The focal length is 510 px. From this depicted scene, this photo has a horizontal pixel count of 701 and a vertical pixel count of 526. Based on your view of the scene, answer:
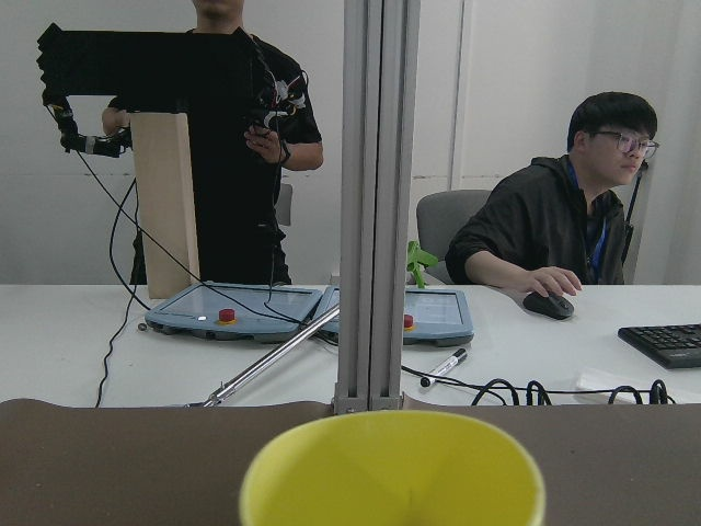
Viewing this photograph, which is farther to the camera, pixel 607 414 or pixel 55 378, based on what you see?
pixel 55 378

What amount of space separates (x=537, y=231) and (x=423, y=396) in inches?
30.83

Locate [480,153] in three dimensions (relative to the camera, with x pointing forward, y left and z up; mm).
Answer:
(2411, -611, 530)

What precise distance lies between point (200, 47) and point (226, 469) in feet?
2.79

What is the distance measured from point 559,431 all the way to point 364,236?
27.6cm

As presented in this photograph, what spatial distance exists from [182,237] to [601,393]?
0.86 metres

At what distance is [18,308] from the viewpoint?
3.535 feet

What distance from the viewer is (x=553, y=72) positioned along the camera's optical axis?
2323 mm

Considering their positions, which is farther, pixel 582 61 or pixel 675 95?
pixel 582 61

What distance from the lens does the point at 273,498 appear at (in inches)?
5.03

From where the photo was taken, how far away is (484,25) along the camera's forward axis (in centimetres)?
224.4

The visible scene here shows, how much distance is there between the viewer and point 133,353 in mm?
881

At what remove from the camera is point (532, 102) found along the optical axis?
235.6cm

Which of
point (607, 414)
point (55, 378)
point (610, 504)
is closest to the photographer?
point (610, 504)

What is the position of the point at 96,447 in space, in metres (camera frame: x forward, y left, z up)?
(0.468, 0.234, -0.167)

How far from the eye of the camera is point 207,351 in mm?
893

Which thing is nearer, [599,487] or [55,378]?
[599,487]

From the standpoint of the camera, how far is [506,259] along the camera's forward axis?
4.409 ft

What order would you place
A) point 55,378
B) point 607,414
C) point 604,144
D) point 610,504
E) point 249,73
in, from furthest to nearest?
point 604,144, point 249,73, point 55,378, point 607,414, point 610,504

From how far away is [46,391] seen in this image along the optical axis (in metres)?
0.76

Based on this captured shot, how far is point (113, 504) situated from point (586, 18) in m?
2.58

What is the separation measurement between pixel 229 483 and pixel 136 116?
0.84 m

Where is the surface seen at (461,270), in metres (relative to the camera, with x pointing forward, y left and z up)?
(1.364, -0.296, -0.011)
